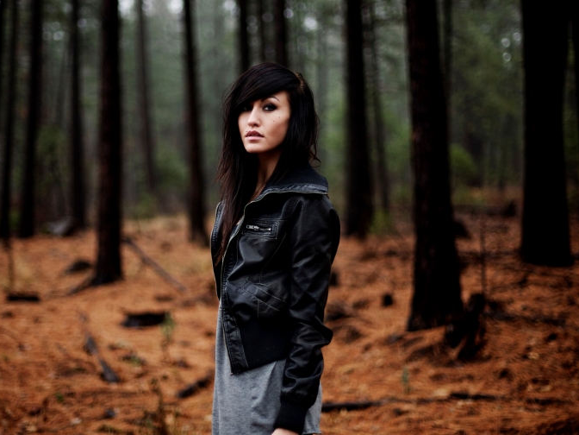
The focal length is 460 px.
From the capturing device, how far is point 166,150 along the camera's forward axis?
88.9 ft

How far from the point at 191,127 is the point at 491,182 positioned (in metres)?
19.6

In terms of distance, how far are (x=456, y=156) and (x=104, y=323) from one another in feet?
50.1

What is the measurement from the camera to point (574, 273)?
6965 millimetres

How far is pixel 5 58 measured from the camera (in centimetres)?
1862

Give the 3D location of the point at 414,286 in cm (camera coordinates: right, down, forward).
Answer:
(159, 88, 601)

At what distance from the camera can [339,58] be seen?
1896 inches

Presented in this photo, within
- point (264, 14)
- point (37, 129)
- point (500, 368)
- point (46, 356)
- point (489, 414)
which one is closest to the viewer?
point (489, 414)

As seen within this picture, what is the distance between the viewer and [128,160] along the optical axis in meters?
37.4

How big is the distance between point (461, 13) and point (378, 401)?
19794 millimetres

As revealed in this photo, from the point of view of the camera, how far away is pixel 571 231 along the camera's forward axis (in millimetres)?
9859

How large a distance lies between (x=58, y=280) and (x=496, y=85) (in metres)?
19.5

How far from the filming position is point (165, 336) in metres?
6.72

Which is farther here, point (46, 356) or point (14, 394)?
point (46, 356)

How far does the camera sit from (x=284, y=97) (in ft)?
6.48

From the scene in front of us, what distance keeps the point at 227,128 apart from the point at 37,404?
12.4ft

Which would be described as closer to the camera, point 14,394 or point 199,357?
point 14,394

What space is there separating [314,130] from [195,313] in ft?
22.7

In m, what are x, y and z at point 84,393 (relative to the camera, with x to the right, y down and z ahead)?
(-2.16, 1.84, 4.71)

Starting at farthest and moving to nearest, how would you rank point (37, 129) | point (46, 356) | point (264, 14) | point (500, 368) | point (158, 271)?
point (264, 14), point (37, 129), point (158, 271), point (46, 356), point (500, 368)

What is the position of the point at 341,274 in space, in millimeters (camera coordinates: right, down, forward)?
(1127, 1234, 10176)

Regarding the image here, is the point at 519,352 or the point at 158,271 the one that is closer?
the point at 519,352

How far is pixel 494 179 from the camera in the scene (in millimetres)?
23425
